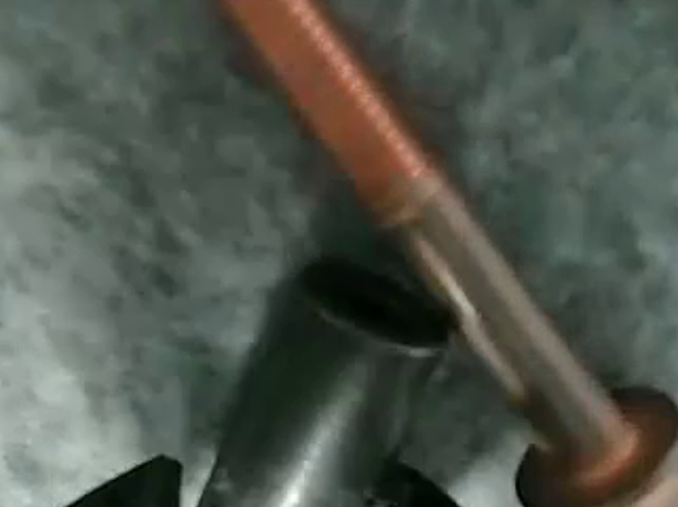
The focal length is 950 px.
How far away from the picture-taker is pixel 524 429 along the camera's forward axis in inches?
4.72

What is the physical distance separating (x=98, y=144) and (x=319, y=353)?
34 mm

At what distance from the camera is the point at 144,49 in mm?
102

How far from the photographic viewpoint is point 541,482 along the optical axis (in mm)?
112

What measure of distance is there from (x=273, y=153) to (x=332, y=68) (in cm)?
1.4

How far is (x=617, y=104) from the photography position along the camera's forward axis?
0.106m

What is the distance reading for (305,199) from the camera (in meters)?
0.108

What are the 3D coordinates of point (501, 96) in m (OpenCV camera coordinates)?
(0.017, -0.017, 0.105)

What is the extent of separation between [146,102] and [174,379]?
0.034 metres

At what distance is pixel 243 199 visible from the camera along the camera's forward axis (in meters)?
0.108

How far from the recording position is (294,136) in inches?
4.16

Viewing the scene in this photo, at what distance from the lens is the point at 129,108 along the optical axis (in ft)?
0.341

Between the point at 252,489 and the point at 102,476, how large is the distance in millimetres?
24

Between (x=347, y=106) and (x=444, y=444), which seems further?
(x=444, y=444)

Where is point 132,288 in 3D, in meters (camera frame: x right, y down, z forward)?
(-0.025, 0.004, 0.111)
